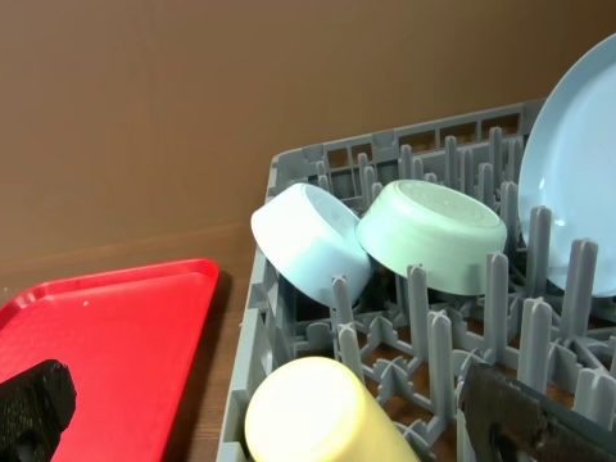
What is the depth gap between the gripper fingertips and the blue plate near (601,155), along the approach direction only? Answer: Close to 24.4cm.
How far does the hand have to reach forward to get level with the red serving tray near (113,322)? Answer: About 31.3cm.
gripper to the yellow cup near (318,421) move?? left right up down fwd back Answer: Travel 2.2cm right, 7.2cm down and 5.2cm forward.
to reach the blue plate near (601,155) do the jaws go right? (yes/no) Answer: yes
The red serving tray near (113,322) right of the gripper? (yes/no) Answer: no
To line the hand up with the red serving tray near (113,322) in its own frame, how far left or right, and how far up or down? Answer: It's 17.5cm left and 22.0cm down.
